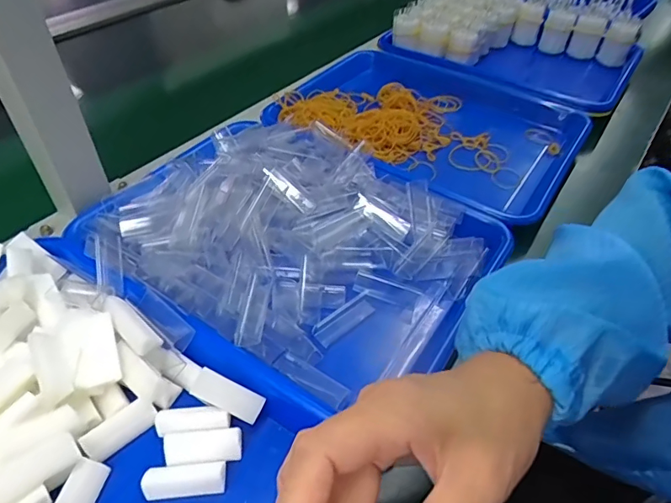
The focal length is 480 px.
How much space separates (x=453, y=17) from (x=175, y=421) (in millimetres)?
626

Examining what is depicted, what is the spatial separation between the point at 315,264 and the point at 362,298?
4.7cm

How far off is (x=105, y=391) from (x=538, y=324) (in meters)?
0.268

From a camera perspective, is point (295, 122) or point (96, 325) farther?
point (295, 122)

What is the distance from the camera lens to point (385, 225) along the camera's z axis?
423 mm

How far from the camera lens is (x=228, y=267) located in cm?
38.0

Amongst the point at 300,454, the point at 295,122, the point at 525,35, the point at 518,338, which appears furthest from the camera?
the point at 525,35

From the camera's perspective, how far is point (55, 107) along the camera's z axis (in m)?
0.382

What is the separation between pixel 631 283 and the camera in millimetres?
260

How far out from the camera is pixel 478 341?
0.258 meters

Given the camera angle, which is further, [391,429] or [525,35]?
[525,35]

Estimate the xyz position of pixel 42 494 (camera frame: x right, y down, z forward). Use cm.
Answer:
(-16.1, 13.3, 26.3)

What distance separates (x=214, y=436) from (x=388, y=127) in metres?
0.373

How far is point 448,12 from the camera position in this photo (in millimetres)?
672

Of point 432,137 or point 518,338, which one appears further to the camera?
point 432,137

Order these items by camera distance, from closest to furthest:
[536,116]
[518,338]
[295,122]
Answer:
[518,338], [295,122], [536,116]

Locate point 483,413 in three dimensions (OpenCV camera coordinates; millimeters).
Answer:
(63, 69, 204)

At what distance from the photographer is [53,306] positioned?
0.348 metres

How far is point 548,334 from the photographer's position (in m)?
0.235

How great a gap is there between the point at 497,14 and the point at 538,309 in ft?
1.948

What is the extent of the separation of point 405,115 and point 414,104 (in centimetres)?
5.0

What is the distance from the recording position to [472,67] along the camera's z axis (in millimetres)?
644

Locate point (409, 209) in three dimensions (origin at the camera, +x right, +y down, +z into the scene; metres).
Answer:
(0.067, -0.038, 0.431)
